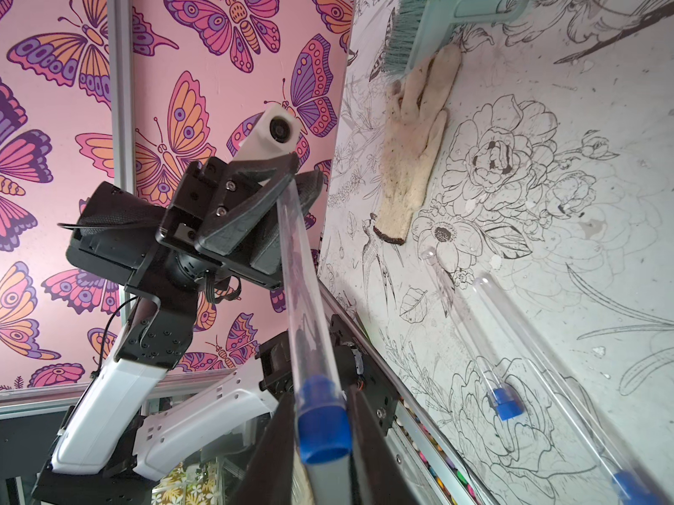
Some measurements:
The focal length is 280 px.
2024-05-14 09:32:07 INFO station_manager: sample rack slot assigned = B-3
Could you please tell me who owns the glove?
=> I'm sorry, but the photo can't show who owns the glove.
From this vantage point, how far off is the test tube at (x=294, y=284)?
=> approximately 11.6 cm
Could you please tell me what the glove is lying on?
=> The floral-patterned table surface.
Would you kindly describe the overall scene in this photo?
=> A black and white robot arm is holding a clear tube with a blue cap near a work surface covered in a black-and-white floral pattern. More clear tubes, a worn glove and a teal brush rest on the surface. A pink backdrop with colourful butterflies fills the other side of the view.
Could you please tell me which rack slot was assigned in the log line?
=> The assigned rack slot is B-3.
